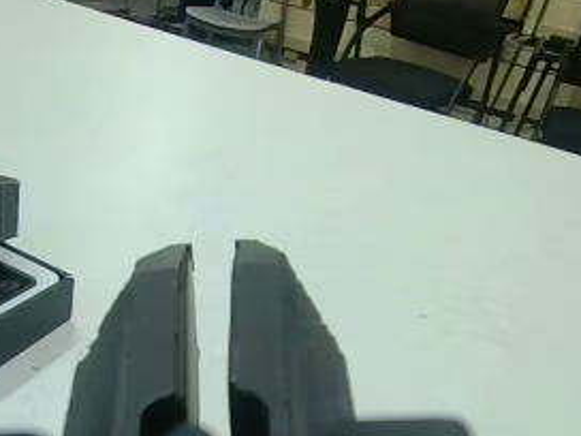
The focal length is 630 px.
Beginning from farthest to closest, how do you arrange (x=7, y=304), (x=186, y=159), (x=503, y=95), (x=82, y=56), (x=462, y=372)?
1. (x=503, y=95)
2. (x=82, y=56)
3. (x=186, y=159)
4. (x=462, y=372)
5. (x=7, y=304)

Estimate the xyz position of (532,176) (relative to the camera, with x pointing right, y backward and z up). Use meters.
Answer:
(0.205, -0.578, 0.034)

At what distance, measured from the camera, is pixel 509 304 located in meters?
0.36

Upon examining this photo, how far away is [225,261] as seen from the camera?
33.1cm

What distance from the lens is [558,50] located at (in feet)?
8.61

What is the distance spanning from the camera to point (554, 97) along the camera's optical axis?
2605 millimetres

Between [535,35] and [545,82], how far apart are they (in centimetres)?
19.6

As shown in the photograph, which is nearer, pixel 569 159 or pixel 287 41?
pixel 569 159

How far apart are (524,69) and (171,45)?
2.33m

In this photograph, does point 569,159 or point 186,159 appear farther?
point 569,159

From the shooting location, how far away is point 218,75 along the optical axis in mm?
672

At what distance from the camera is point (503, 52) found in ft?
9.37

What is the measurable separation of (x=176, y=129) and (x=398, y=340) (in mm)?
271

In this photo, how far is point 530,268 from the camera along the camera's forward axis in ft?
1.34

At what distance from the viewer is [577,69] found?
253.8cm

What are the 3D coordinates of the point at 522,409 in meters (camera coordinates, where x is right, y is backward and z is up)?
(0.098, -0.277, -0.082)

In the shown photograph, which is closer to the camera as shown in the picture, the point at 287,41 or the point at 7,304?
the point at 7,304

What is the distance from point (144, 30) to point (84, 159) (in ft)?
1.39

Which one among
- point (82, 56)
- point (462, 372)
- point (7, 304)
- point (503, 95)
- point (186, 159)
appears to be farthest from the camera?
point (503, 95)

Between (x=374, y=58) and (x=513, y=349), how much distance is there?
8.664ft

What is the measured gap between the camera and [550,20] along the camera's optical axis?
9.130 feet

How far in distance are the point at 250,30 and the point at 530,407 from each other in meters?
2.89

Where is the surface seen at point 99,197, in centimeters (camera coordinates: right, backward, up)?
(-11.1, -36.2, 1.2)
